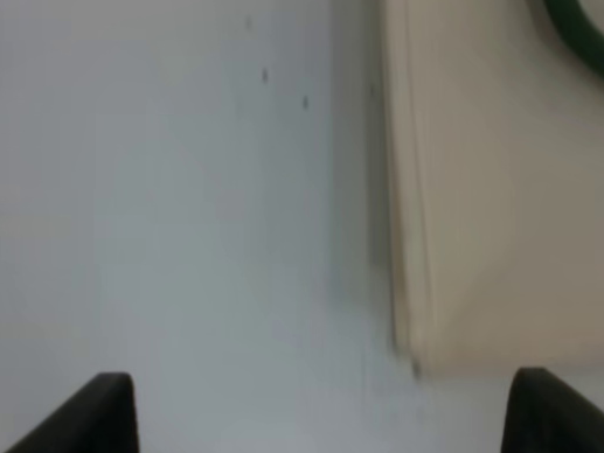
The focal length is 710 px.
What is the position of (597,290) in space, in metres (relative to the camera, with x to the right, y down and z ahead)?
(0.133, 0.029, 0.321)

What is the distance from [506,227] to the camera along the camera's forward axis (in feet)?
1.051

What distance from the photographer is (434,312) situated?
0.321m

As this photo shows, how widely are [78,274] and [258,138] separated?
0.111 m

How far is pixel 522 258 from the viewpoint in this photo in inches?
12.61

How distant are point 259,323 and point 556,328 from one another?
0.139 m

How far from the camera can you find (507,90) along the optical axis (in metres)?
0.323

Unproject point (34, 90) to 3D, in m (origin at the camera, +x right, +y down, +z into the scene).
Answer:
(-0.129, -0.066, 0.348)

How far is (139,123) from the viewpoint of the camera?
348mm

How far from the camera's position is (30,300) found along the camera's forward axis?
350mm

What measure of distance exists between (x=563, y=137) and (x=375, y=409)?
0.517 ft

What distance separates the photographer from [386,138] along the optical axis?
1.136ft

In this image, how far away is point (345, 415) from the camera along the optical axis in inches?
13.91

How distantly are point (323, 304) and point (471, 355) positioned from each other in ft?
0.247

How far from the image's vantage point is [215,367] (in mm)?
351

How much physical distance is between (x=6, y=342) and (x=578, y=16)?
0.307 meters

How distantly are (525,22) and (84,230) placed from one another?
228 millimetres

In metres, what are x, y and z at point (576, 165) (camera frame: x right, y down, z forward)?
(0.124, -0.027, 0.322)
